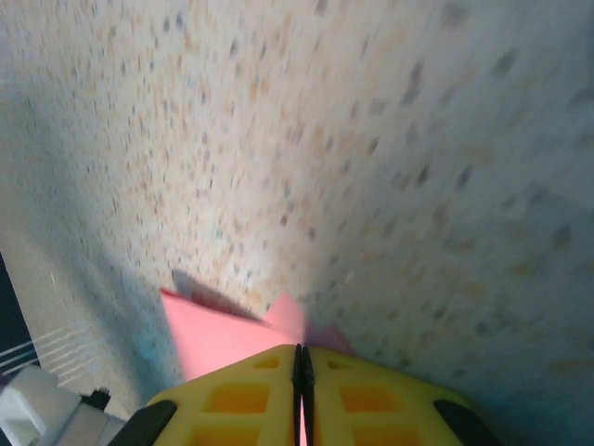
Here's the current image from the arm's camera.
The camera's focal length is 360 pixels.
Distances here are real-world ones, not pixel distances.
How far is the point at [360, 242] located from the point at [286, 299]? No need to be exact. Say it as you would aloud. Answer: three centimetres
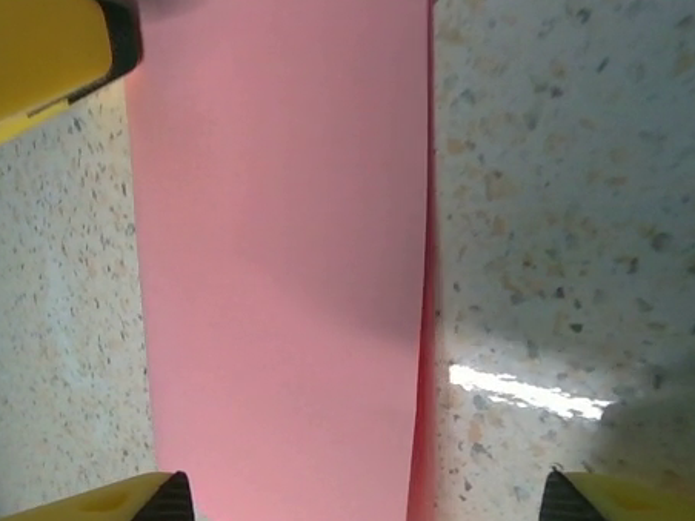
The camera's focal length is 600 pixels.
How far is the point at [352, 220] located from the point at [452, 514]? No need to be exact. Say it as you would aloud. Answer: six centimetres
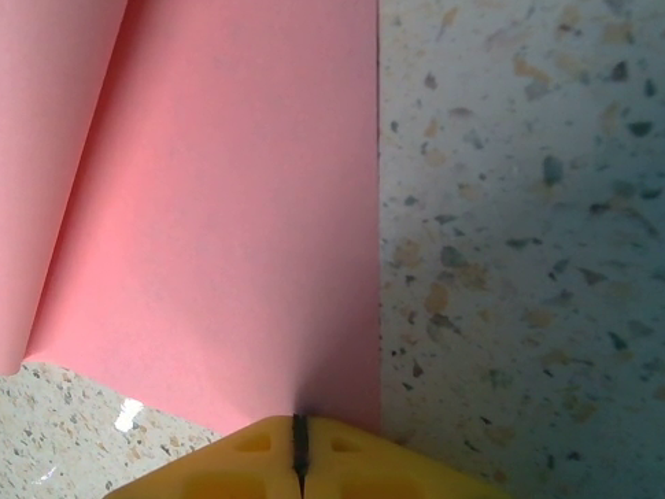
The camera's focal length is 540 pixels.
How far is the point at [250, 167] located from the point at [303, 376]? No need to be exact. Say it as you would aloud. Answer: four centimetres
